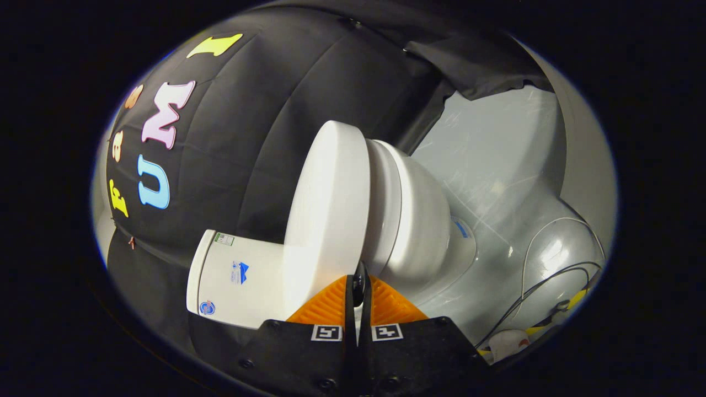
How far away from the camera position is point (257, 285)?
1.286ft

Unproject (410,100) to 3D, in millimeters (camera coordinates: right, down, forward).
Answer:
(279, -612, 766)

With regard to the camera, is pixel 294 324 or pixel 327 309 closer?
pixel 294 324

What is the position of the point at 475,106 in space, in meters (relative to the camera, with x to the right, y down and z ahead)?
(0.578, -0.533, 0.603)

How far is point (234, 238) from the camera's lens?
499mm

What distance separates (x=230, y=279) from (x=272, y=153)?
60.8cm

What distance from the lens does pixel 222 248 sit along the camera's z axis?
43.0cm

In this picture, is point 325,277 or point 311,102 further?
point 311,102

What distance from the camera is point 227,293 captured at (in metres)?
0.308

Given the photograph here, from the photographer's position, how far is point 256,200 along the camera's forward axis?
791mm

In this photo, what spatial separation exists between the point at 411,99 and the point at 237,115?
855 mm

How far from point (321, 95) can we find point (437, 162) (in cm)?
62.7

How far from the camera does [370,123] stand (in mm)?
778

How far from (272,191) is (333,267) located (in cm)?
78.0

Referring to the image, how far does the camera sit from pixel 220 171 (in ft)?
2.085

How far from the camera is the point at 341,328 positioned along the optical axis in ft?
0.211

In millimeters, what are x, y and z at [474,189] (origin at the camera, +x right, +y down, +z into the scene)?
(414, -44, 536)

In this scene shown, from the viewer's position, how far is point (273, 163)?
2.383 feet

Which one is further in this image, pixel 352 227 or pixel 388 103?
pixel 388 103

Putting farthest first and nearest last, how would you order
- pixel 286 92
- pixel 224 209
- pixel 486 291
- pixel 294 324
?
pixel 224 209, pixel 286 92, pixel 486 291, pixel 294 324

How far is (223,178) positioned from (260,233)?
1.379ft

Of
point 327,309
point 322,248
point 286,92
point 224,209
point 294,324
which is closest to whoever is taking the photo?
point 294,324

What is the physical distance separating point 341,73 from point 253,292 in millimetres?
987
